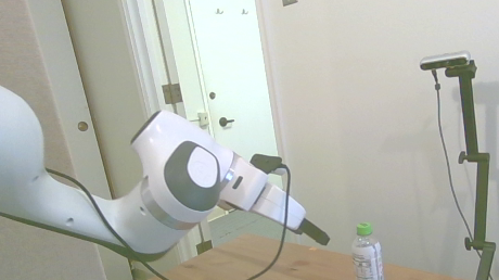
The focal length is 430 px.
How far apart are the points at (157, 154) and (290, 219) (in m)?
0.209
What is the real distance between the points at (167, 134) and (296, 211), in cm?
21.5
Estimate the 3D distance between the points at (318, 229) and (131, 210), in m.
0.301
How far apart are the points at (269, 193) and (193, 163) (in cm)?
12.2
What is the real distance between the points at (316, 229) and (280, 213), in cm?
11.1
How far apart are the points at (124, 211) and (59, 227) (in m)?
0.079
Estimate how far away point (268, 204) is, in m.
0.627
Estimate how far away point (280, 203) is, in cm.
63.3
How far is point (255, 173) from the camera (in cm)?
63.0
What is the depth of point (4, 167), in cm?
40.7
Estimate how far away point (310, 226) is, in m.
0.715
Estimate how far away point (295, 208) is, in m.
0.644
